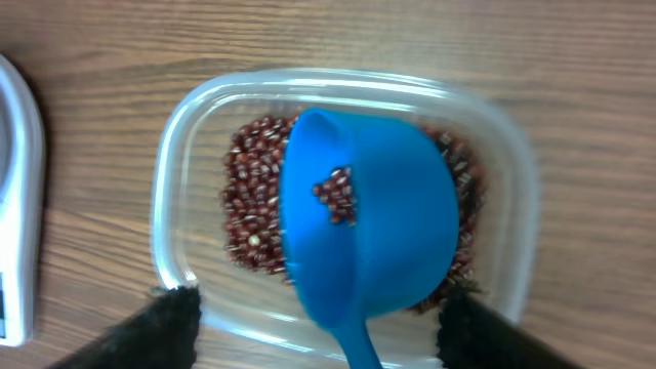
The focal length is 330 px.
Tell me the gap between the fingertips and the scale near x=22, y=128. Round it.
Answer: 26 cm
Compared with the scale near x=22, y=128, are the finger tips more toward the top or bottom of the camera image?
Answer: bottom
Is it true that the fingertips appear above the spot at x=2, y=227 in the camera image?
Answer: no
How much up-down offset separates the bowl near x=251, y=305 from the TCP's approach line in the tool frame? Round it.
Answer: 10 cm down
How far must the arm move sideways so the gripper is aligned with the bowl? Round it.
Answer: 5 cm left
